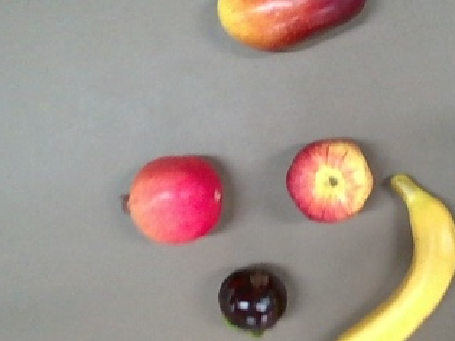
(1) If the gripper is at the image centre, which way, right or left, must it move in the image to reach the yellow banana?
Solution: Right
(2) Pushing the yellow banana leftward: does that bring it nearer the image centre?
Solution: Yes
